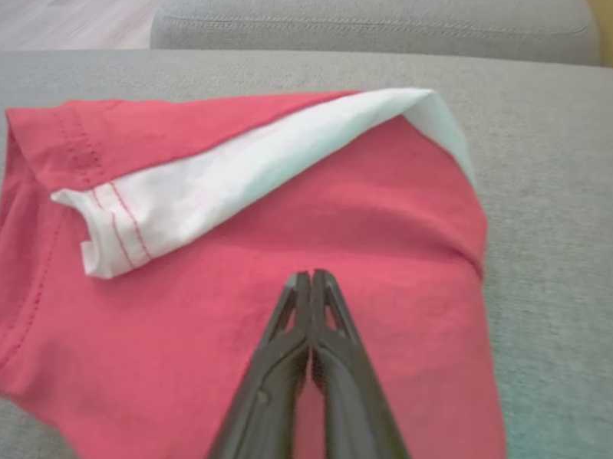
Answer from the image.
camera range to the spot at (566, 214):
17.4 centimeters
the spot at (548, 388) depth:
12.6 centimeters
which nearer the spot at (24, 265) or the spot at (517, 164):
the spot at (24, 265)
